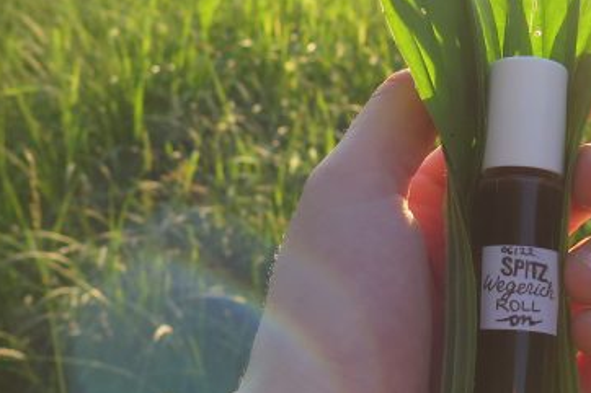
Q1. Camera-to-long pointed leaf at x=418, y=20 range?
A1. It's about 35.4cm away.

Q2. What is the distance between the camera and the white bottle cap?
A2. The white bottle cap sits about 34.6cm away.

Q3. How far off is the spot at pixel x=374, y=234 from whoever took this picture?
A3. Around 38.4cm.

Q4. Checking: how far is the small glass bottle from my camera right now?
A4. Roughly 34.1cm from the viewpoint.

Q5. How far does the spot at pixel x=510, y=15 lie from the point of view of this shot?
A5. Roughly 36.5cm.

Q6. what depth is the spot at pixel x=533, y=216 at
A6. It's about 34.3cm away.

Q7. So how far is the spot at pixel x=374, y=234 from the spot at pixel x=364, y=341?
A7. About 2.6cm.

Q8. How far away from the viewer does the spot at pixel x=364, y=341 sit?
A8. Maybe 37.6cm.

